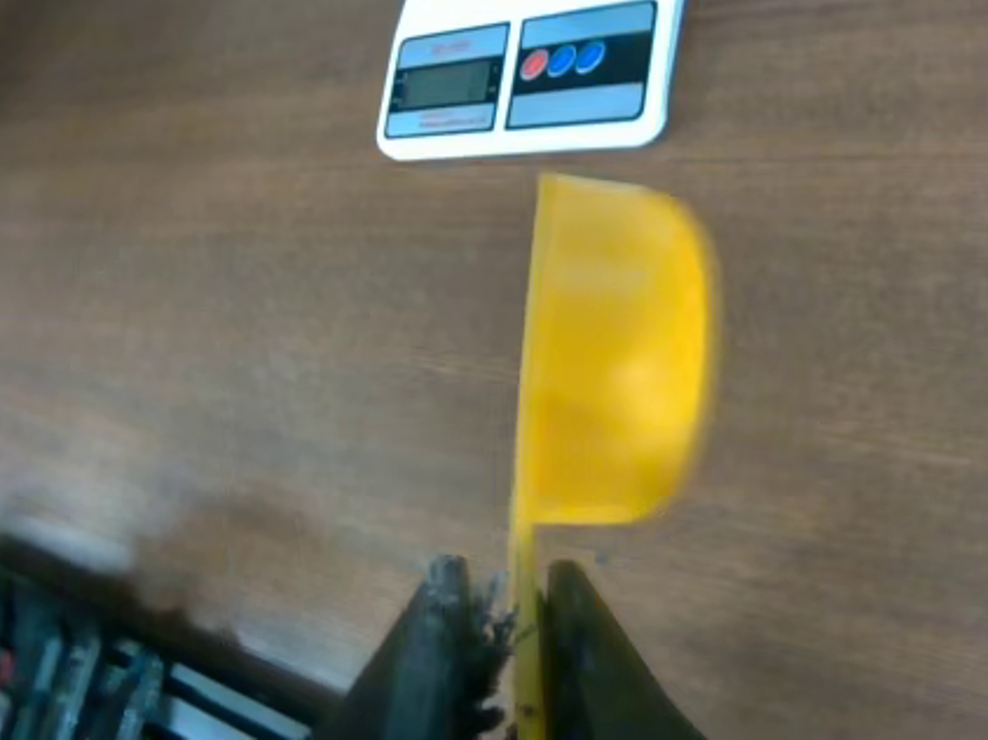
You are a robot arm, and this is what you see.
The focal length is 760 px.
- forward distance from the jaw tips along the tool axis to the scale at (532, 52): 300 millimetres.
- wrist-cam vertical offset from the tool axis to the scale: Up 36 millimetres.
